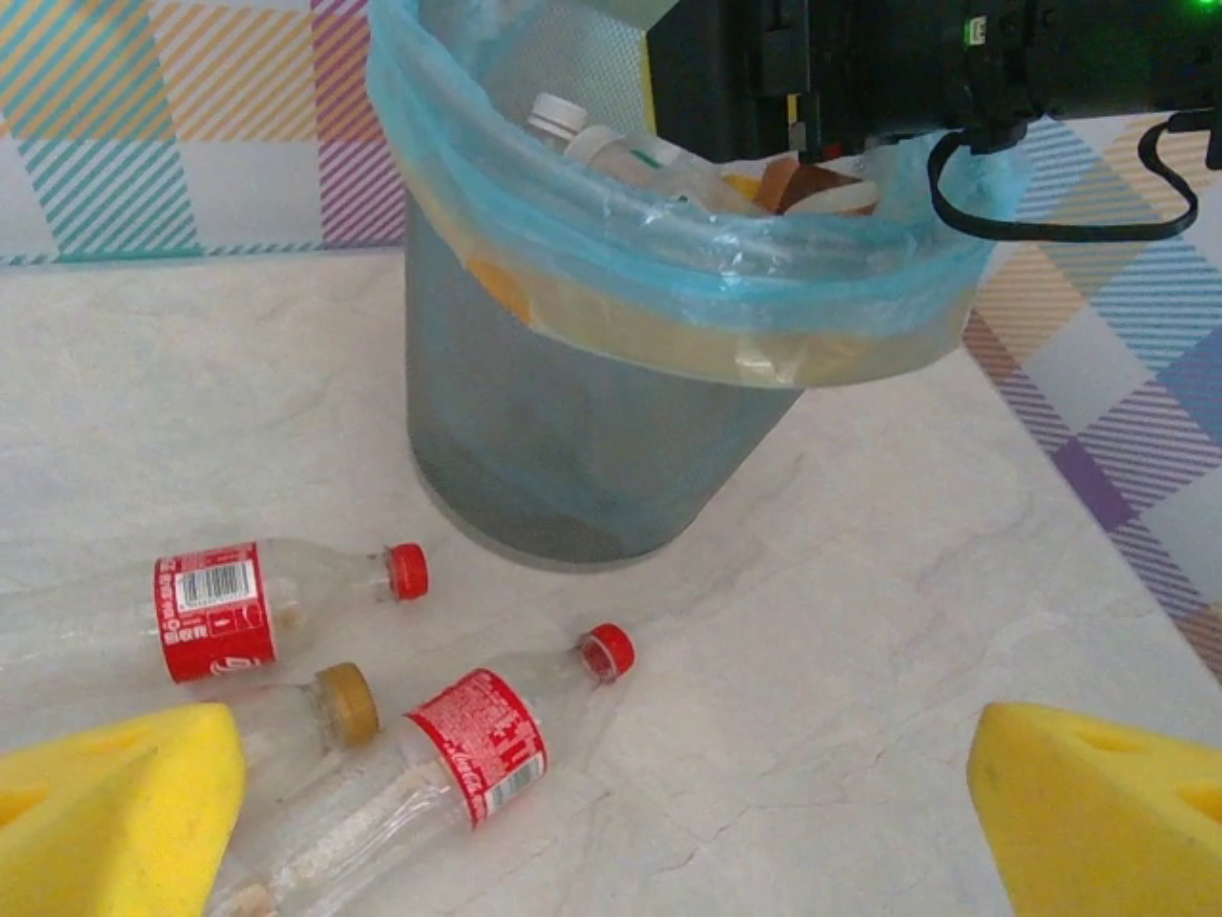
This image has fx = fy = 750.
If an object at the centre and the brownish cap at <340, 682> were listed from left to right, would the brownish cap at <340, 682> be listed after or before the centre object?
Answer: Before
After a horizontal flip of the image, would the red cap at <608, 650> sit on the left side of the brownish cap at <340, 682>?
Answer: Yes
